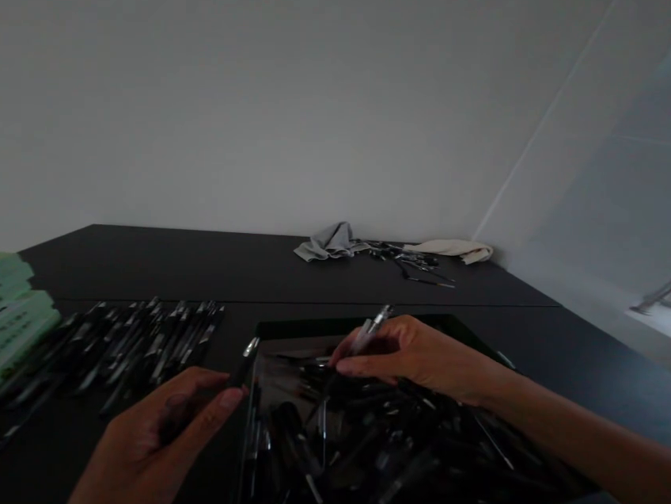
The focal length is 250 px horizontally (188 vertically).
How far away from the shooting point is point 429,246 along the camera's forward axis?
2.778ft

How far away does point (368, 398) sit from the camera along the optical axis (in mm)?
290

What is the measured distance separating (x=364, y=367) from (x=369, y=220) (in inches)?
33.54

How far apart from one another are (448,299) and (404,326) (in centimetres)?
41.7

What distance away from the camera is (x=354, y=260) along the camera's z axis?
708 mm

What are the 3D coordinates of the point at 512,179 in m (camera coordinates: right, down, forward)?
(0.571, -0.304, 0.780)

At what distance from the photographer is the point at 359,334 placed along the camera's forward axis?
0.661 ft

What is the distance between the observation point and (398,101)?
3.740 feet

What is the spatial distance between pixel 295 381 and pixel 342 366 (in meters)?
0.166

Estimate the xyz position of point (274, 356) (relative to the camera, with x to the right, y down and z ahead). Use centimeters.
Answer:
(-8.5, 19.5, 34.5)

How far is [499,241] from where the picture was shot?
793mm

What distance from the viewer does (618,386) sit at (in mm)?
459

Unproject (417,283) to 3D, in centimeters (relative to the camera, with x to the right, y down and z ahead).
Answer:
(20.8, 10.5, 61.4)

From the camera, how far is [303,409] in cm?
27.6

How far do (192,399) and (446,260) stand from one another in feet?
2.470

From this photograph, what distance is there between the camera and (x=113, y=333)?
1.145ft
